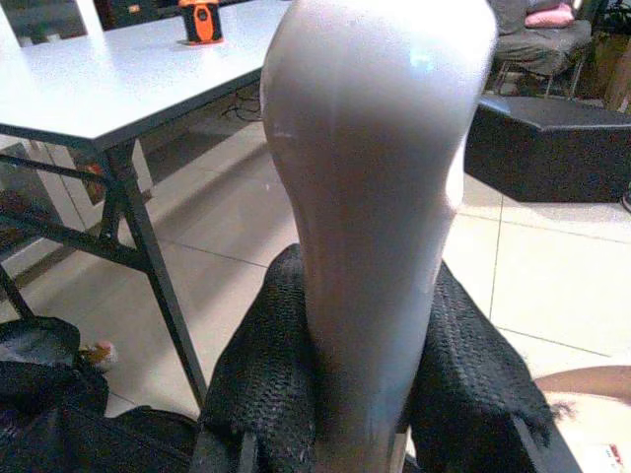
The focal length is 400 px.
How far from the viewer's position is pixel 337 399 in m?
0.065

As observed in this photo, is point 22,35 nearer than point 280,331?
No

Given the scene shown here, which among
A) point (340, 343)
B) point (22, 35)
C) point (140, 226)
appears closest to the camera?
point (340, 343)

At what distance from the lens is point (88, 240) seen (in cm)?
59.7

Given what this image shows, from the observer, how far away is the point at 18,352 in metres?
0.822

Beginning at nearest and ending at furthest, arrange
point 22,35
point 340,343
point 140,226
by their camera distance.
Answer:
point 340,343, point 140,226, point 22,35

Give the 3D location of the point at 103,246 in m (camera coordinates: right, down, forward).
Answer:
(-0.318, 0.014, 0.583)

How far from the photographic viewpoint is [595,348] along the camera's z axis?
36.89 inches

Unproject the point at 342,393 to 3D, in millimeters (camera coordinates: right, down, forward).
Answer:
(3, 25, 64)

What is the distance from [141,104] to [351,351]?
1.728ft

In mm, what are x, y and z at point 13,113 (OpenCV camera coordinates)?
(-380, -153, 493)

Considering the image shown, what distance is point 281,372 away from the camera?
0.058 meters

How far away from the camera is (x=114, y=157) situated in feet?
1.495

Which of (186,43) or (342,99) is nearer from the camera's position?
(342,99)

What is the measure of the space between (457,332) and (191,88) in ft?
1.831

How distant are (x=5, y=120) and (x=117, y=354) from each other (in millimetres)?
674

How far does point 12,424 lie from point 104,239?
0.374m

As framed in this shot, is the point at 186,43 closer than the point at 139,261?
No

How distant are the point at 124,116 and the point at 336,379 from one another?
0.496 meters

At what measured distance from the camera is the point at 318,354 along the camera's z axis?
0.062 m

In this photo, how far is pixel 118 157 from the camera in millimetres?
461

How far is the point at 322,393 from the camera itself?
0.064 metres

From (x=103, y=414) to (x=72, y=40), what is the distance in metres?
0.849
